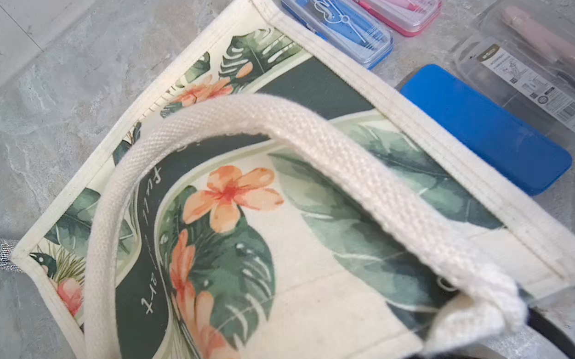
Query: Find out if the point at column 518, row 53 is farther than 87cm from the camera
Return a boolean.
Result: False
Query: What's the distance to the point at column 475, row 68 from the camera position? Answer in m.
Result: 0.39m.
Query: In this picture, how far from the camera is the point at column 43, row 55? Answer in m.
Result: 0.45m.
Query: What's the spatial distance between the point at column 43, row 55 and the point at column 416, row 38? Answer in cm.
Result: 52cm.
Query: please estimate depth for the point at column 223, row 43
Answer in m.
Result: 0.21m.
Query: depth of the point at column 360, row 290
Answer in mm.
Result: 80mm.
